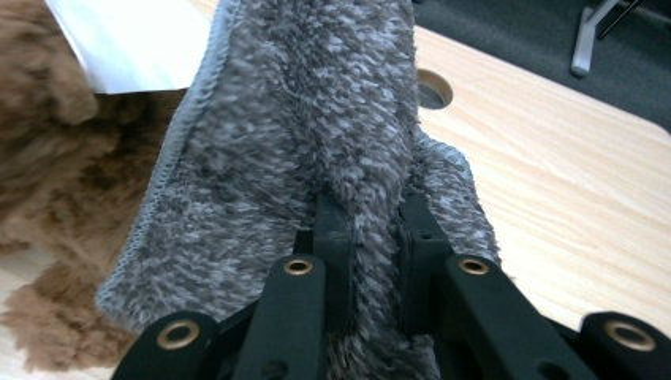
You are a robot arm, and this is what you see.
Prompt: How far does the surface at (447, 98) sit from the grey cloth at (301, 135)? [mm] Return JSON.
Response: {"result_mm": 258}

Prompt: Which sits closer to the camera, the surface at (442, 16) or the surface at (367, 92), in this frame? Return JSON.
Response: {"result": "surface at (367, 92)"}

Prompt: Tell me: the surface at (355, 222) or the surface at (447, 98), which is nearer the camera? Return JSON.
Response: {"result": "surface at (355, 222)"}

Prompt: What is the distance between the camera and the surface at (282, 219)? [mm] Return JSON.
Response: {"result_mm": 106}

Prompt: Would you say the grey cloth at (301, 135) is behind the surface at (573, 37), depth-wise, from the camera's view? Return JSON.
Response: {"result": false}

